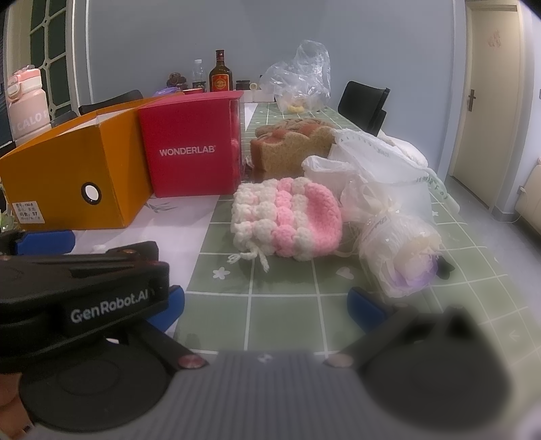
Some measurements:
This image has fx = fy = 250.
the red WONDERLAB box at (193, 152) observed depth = 0.27 m
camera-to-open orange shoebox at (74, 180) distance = 0.21 m
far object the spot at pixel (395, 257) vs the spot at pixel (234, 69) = The spot at pixel (234, 69)
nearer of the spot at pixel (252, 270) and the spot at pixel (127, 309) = The spot at pixel (127, 309)
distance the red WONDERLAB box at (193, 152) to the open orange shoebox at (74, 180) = 0.14 m
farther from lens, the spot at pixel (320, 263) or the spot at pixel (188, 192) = The spot at pixel (188, 192)
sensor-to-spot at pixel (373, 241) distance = 0.16 m
